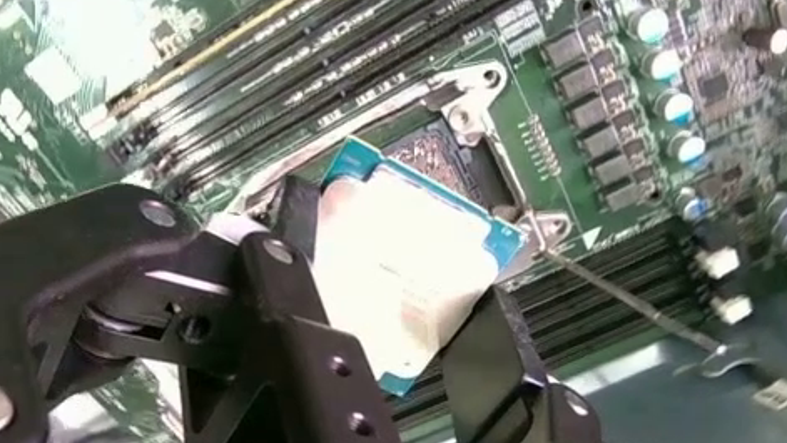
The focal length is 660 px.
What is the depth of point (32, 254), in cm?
8.5
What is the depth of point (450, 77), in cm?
20.0
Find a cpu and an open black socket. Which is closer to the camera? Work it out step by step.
Cpu: pixel (403, 264), depth ~ 15.0 cm
Open black socket: pixel (475, 137), depth ~ 20.8 cm
Compare the depths: 15.0 < 20.8
Closer to the camera: cpu
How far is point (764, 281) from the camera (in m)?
0.236
